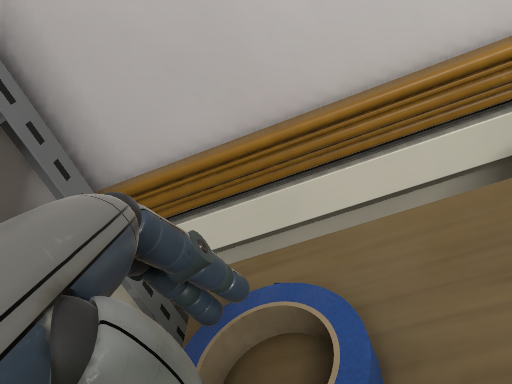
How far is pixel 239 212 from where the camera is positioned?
41.5 cm

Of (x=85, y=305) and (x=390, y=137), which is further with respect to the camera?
(x=390, y=137)

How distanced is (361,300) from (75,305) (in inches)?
8.28

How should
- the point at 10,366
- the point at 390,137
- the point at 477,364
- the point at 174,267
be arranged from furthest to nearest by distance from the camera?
the point at 390,137 → the point at 477,364 → the point at 174,267 → the point at 10,366

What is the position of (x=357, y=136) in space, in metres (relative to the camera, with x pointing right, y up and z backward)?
(0.093, 0.051, -0.379)

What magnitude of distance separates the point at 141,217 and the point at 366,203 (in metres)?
0.336

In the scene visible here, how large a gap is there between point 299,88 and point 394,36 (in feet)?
0.292

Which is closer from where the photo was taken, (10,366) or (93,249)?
(10,366)

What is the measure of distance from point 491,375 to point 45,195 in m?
0.419

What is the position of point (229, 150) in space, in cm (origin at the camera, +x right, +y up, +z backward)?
(-2.5, 3.9, -38.9)

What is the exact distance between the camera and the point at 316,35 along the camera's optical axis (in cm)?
34.8

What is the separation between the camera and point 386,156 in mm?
380

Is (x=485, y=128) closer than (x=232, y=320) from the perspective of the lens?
No

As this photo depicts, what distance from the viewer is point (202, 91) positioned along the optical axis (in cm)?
37.5

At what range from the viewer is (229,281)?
0.592ft

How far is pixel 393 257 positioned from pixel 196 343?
0.139m

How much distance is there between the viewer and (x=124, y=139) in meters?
0.402

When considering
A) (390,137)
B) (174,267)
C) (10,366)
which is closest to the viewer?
(10,366)

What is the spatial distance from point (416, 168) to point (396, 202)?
57 mm

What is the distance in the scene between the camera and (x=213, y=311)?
0.630 ft

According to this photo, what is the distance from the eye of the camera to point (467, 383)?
194 millimetres

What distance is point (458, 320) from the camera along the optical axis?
0.221m

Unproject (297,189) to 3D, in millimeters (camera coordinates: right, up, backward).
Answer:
(40, 2, -400)
